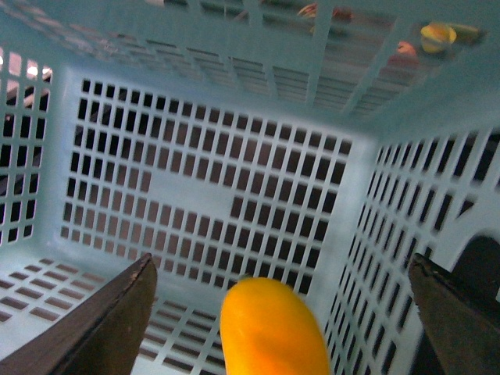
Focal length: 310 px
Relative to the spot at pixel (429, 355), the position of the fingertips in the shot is higher.
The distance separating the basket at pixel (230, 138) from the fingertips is 9 inches.
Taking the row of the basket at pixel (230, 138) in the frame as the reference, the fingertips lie below it.
